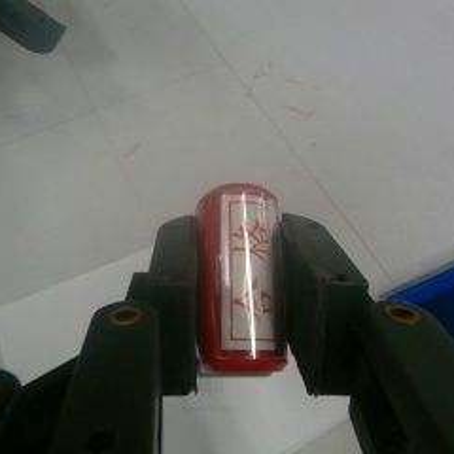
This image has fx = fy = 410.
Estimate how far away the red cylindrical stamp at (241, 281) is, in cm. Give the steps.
Actual span ≈ 4.3 cm
Edges: (241, 184), (241, 373)
Span in pixels = 373 − 184 = 189 px
Distance = focal length × actual span / span in pixels = 410 × 4.3 / 189 = 9.3 cm
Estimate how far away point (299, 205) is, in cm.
21.6
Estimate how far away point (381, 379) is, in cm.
6.3
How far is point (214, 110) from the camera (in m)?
0.249
